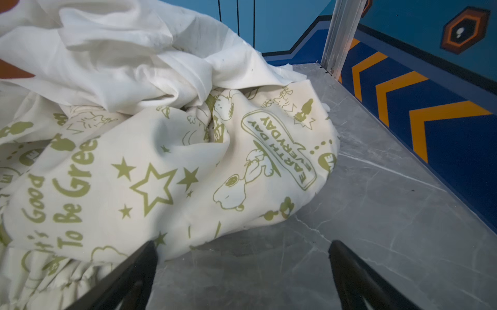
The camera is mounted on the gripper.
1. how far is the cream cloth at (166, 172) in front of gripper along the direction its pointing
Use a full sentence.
Counting only the direction the gripper points, the cream cloth at (166, 172) is ahead of the jaw tips by 0.8 in.
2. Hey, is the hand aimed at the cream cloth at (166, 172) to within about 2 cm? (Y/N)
N.
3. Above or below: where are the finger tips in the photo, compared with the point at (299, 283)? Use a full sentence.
In the photo, the finger tips are above the point at (299, 283).
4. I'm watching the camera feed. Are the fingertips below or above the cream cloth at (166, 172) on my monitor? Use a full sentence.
In the camera image, the fingertips are below the cream cloth at (166, 172).
